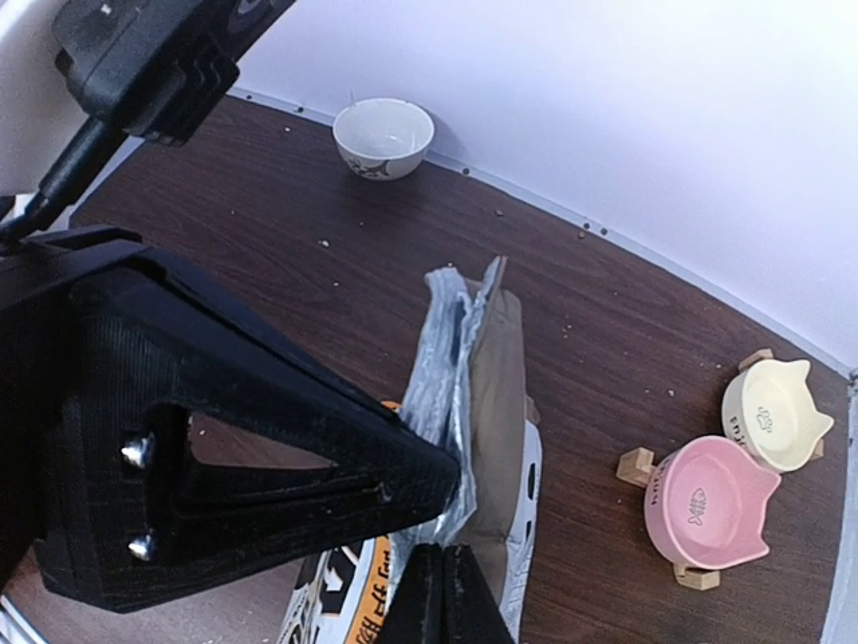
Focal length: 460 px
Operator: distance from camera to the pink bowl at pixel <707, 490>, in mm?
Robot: Maybe 372 mm.
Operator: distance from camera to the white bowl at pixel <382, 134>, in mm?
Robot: Maybe 540 mm.
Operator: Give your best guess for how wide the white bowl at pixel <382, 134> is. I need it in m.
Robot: My estimate is 0.111 m.
